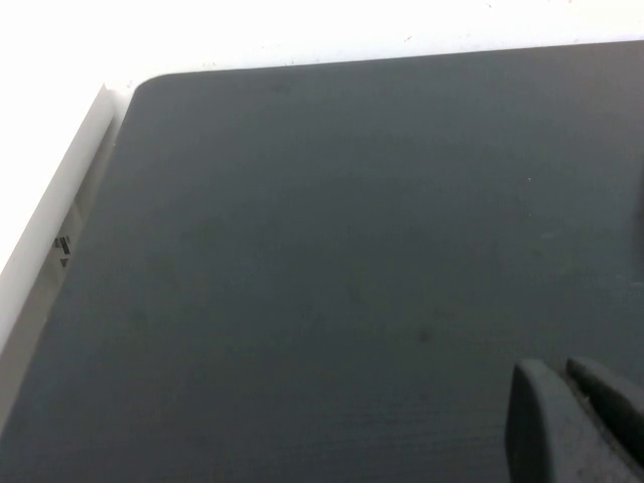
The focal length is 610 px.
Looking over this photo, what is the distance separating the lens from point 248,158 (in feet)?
1.55

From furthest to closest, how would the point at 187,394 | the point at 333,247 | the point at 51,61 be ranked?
the point at 51,61, the point at 333,247, the point at 187,394

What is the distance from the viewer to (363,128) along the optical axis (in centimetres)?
49.5

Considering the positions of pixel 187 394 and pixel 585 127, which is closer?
pixel 187 394

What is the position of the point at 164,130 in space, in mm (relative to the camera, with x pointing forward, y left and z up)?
(520, 131, 102)

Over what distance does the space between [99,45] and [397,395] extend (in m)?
0.48

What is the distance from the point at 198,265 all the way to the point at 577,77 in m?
0.37

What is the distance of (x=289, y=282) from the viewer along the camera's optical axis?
0.36 m

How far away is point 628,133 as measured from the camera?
1.498ft

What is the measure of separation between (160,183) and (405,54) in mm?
293

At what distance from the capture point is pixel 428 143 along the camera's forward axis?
18.48 inches

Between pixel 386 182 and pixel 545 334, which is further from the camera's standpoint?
pixel 386 182

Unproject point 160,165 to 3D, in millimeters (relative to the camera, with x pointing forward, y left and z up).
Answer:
(475, 123, 66)

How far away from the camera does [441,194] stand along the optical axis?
41.7 centimetres

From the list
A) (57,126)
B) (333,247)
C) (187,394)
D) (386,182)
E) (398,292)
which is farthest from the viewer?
(57,126)

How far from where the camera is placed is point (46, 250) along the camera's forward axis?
1.494 ft

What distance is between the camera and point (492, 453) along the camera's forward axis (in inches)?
10.61

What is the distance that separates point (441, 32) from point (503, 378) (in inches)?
15.94

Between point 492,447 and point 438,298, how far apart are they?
3.70 inches

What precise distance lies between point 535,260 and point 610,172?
111 mm

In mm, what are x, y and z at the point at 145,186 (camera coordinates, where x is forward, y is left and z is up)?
(455, 129, 47)

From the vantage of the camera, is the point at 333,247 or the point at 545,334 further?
the point at 333,247

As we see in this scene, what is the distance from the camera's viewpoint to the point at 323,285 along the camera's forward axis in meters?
0.36
